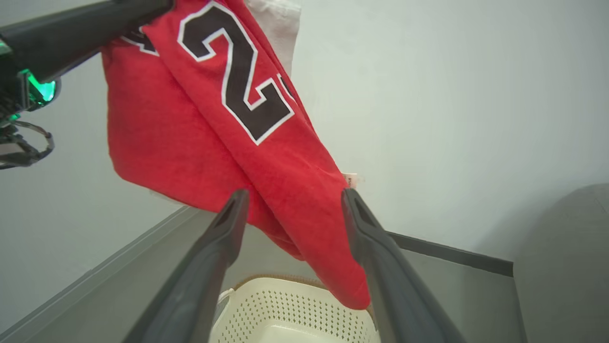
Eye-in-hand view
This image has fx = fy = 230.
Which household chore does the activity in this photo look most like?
It looks like handling laundry, with a garment being moved into or out of a basket.

Depth estimate for the hanging cloth @ column 285, row 190, please. (Unit: mm) A rough figure will do. Tell me briefly.
157 mm or so.

I need the actual distance from the basket @ column 295, row 309 to the hanging cloth @ column 285, row 190, not the on-screen one. (Unit: mm) A rough figure will do. Tell me briefly.
Estimated: 455 mm.

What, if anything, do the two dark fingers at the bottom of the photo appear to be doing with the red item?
They are open in front of the red fabric, and it isn't clear whether they are touching it.

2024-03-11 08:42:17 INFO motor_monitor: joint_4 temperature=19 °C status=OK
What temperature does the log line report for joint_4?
The log line reports a temperature of 19 °C for joint_4.

the depth at pixel column 516, row 162 (mm)? A rough figure will do. Tell me briefly.
461 mm from the camera.

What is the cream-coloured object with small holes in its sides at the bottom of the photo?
A plastic basket

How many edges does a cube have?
A cube has 12 edges.

